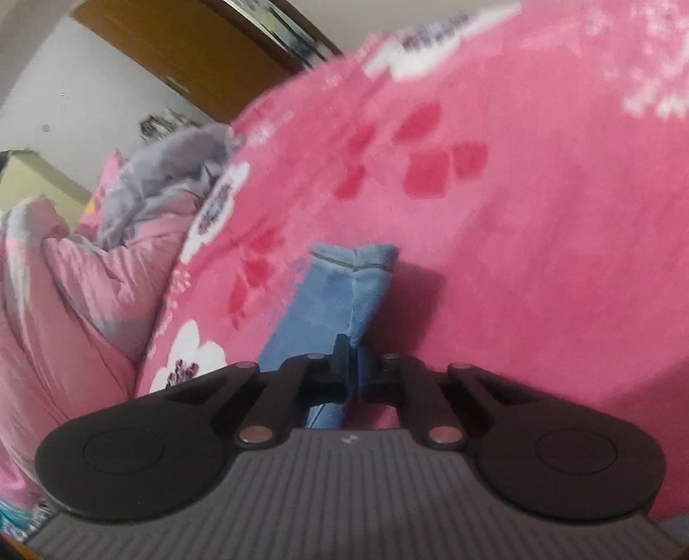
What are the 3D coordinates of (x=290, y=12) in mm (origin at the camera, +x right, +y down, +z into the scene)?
(-349, -1489, 1416)

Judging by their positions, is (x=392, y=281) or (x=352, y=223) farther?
(x=352, y=223)

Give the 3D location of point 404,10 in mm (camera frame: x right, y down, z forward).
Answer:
(241, -1149, 1081)

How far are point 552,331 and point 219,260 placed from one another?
1.345 ft

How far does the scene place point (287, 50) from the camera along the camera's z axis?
224.5 cm

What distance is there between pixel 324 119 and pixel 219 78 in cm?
205.3

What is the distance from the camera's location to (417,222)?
0.196 metres

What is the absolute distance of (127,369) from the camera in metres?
0.472

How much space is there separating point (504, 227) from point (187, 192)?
0.699m

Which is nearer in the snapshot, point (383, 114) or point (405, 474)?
point (405, 474)

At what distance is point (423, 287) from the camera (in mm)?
168

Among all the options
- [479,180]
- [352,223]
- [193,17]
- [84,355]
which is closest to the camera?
[479,180]

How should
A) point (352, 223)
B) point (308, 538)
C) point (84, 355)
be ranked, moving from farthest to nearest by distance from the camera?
point (84, 355)
point (352, 223)
point (308, 538)

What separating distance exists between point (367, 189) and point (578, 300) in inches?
7.18

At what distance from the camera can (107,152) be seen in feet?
5.419

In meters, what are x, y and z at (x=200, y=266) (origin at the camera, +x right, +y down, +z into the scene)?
(-0.235, -0.001, 0.468)

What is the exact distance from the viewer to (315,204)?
30.2 cm

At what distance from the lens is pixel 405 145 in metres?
0.246

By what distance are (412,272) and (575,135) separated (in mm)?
127

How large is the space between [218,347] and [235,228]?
189 mm

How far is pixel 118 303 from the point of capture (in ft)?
1.489

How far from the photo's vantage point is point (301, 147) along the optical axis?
16.03 inches

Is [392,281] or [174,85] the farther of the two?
[174,85]
